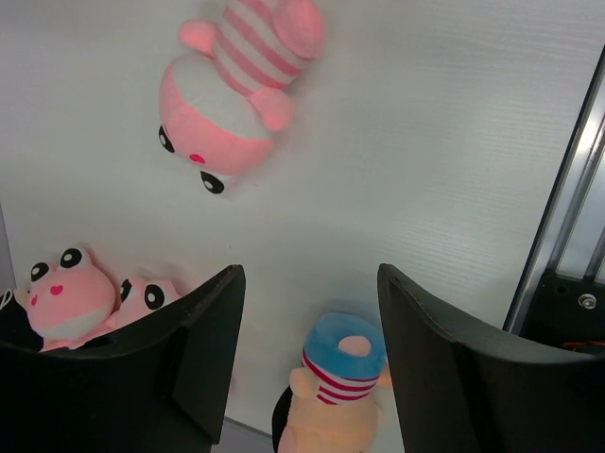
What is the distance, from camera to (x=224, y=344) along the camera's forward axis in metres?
0.118

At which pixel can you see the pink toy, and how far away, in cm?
(237, 105), 30.6 cm

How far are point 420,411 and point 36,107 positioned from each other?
57.7cm

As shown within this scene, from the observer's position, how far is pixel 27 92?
47.2 cm

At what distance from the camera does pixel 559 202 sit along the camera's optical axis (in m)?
0.306

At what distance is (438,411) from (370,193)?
0.292m

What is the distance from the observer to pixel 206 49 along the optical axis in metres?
0.321

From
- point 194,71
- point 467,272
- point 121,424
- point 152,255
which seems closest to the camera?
point 121,424

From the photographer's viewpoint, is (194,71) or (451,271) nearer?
(194,71)

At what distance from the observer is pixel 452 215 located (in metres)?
0.339

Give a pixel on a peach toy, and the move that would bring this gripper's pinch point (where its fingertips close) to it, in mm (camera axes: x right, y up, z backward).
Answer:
(345, 387), offset (35, -132, -198)

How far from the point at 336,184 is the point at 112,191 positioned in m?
0.298

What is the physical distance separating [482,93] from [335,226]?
178 millimetres

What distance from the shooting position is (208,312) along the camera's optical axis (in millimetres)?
99

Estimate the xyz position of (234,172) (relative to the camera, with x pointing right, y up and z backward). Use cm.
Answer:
(-6.7, 5.1, -34.3)

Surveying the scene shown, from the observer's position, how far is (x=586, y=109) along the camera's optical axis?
0.283 metres

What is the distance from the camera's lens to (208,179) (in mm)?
360

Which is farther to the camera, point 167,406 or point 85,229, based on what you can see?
point 85,229

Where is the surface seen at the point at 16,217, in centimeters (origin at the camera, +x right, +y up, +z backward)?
(-44.3, 1.5, -55.6)
